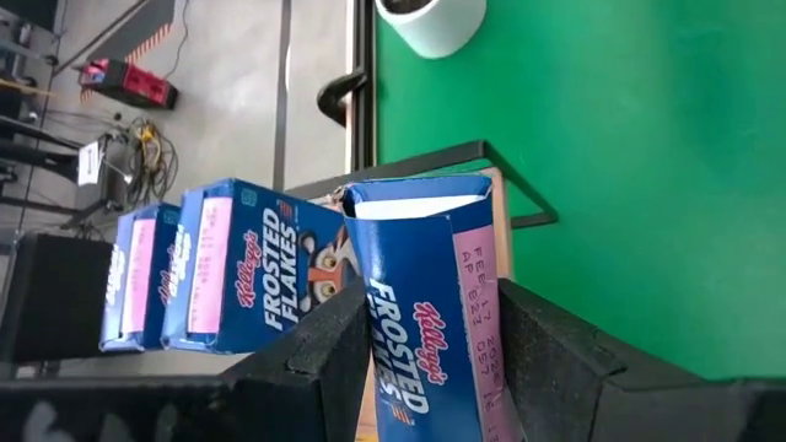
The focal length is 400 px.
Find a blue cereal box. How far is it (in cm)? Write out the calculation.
Pixel: (138, 281)
Endpoints: (129, 349), (148, 206)
Apparent size = sqrt((148 - 129)^2 + (349 - 206)^2) = 144 px
Real size ≈ 6.9 cm
Depth = focal length * real size / apparent size = 400 * 6.9 / 144 = 19.2 cm
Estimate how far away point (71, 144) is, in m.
3.00
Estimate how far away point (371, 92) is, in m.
0.50
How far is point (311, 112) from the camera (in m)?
1.83
